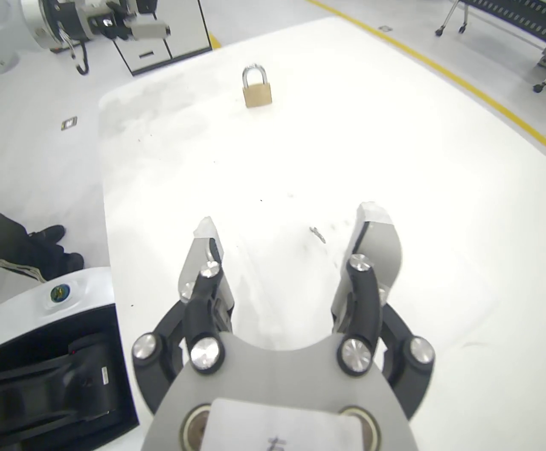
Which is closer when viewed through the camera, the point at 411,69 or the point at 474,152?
the point at 474,152

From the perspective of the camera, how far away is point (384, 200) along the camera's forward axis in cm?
24.2

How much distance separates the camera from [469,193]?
0.238 meters

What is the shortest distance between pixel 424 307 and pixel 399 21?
303.3 centimetres

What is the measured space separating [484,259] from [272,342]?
0.761 feet

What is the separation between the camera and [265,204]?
252 millimetres

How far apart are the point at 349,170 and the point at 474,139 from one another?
19.5cm

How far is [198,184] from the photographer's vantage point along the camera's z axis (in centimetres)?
27.7

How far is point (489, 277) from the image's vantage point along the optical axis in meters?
0.192

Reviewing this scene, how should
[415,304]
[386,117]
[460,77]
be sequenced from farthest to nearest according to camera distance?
[460,77] → [386,117] → [415,304]

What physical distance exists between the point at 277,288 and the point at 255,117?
0.270 m

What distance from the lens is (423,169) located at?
0.259 m

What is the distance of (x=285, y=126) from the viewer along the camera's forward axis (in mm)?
318

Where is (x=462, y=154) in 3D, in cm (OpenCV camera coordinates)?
(25.4, -8.1, 26.6)

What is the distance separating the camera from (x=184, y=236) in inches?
9.45

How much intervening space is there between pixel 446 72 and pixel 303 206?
85.16 inches

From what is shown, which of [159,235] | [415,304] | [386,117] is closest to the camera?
[415,304]

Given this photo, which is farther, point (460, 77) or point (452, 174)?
point (460, 77)

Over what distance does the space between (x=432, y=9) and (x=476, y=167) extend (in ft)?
11.423

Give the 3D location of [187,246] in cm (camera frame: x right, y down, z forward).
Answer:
(-10.2, 3.7, 23.4)

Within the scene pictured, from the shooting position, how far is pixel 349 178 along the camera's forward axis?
0.261 m

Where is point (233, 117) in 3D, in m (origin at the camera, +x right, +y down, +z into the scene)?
(-0.069, -0.163, 0.339)

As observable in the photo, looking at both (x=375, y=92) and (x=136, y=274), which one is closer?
(x=136, y=274)
